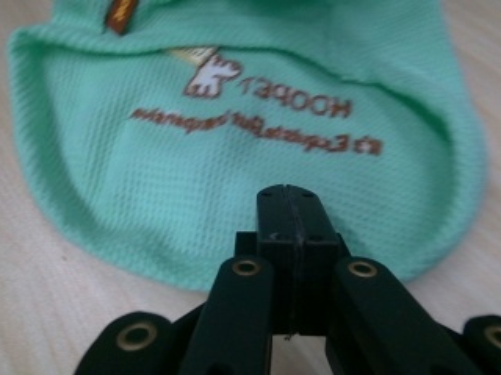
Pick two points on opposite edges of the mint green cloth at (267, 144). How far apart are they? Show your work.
Real size: about 17.6 cm
Endpoints: (18, 144), (482, 144)
Apparent size = 482 - 18 = 464 px
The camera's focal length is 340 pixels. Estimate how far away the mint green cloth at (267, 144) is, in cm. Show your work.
Distance from the camera = focal length * real size / apparent size = 340 * 17.6 / 464 = 12.9 cm
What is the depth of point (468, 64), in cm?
13.8
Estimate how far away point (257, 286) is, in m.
0.061
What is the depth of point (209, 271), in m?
0.101
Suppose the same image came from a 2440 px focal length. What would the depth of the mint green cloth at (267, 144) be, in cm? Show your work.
Distance from the camera = focal length * real size / apparent size = 2440 * 17.6 / 464 = 92.6 cm
